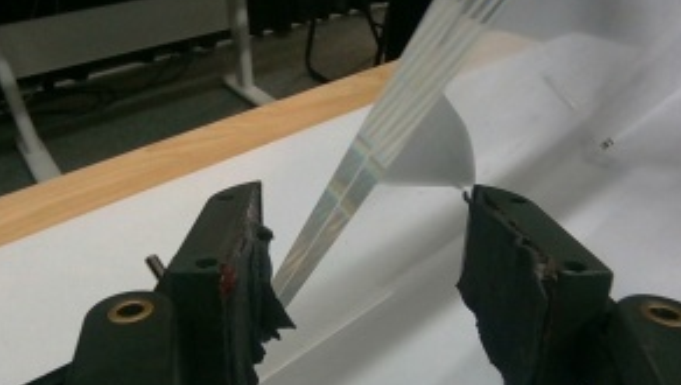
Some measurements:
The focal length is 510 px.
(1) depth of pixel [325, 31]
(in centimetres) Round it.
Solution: roughly 258 cm
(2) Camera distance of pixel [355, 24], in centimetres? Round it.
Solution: roughly 265 cm
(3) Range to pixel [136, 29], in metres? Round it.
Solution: roughly 1.64 m
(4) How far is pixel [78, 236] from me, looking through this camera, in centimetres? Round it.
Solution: roughly 29 cm
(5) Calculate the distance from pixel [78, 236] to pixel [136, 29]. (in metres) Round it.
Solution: roughly 1.55 m
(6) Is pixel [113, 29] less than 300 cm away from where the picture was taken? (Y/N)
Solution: Y
